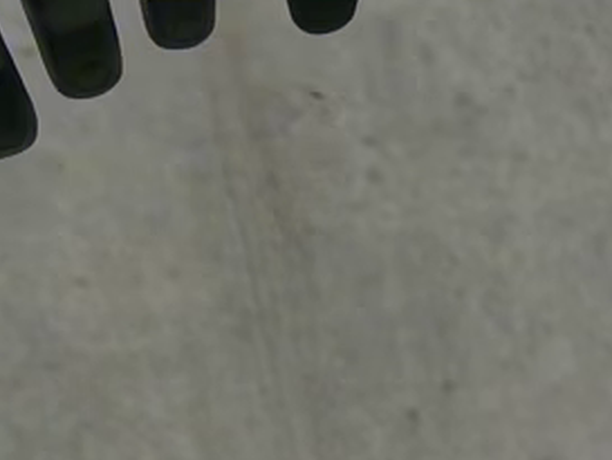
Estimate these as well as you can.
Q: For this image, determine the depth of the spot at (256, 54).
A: 0.723 m.
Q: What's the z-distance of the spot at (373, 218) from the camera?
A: 0.734 m.
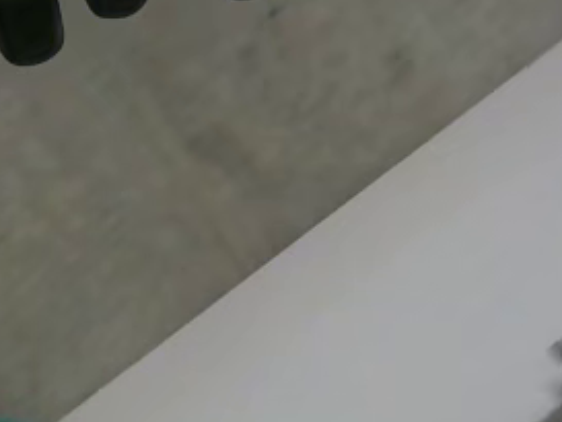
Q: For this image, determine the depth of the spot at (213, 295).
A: 0.676 m.
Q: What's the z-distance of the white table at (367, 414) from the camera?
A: 0.361 m.
